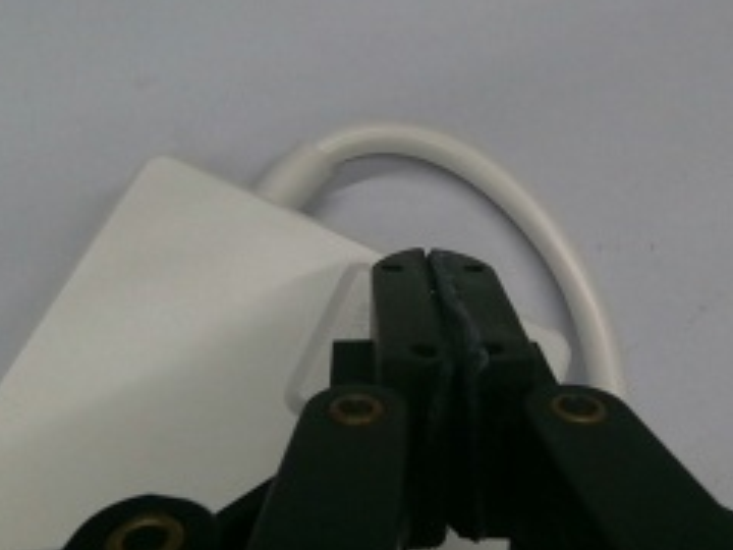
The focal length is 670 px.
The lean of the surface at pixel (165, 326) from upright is 89°.
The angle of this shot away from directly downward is 22°.
